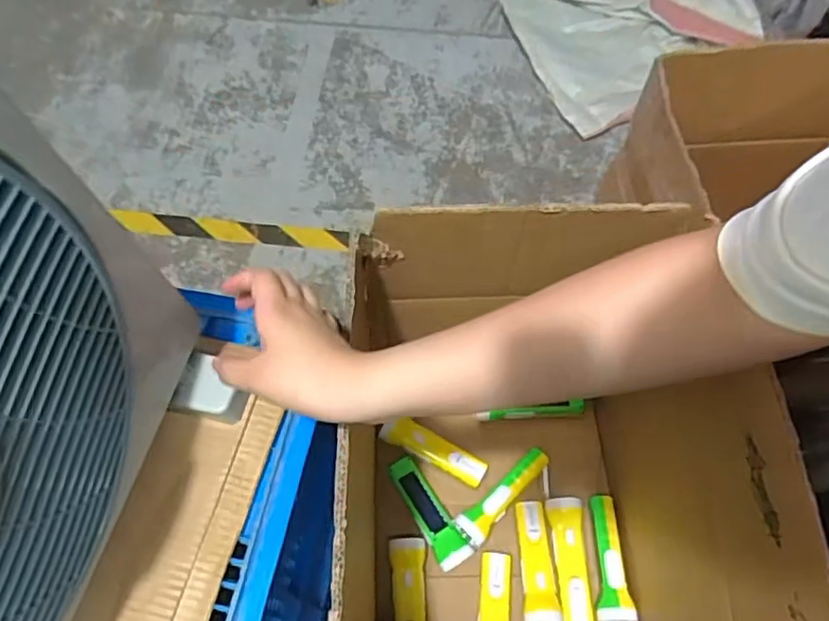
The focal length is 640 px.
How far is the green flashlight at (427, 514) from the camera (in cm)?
91.8
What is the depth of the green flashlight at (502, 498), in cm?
93.5
